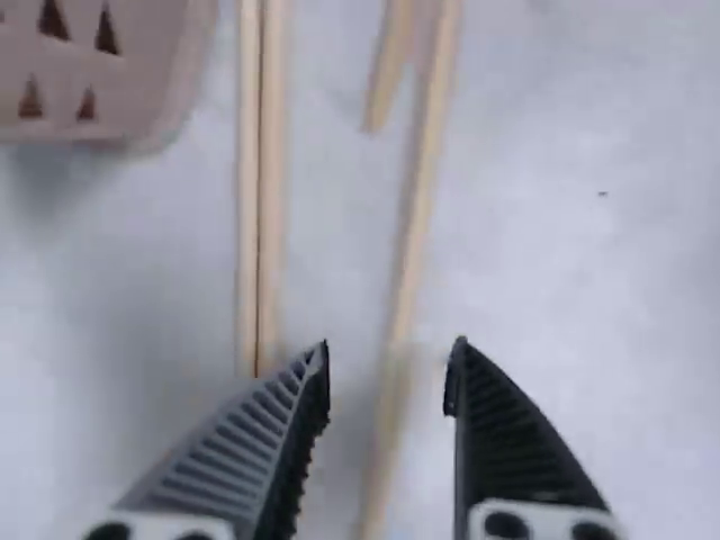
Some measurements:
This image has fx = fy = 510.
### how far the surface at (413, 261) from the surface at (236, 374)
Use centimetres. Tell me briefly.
Just about 6.6 cm.

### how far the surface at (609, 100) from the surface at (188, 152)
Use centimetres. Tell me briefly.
Just about 11.5 cm.

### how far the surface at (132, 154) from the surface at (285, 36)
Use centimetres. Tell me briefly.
Just about 5.7 cm.

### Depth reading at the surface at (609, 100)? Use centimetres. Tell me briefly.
I'd estimate 12.9 cm.

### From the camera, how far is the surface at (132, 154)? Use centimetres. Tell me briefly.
Close to 15.1 cm.

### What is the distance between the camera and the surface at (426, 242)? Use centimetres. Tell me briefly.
Roughly 14.3 cm from the viewpoint.

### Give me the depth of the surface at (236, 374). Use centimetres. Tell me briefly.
Maybe 16.0 cm.

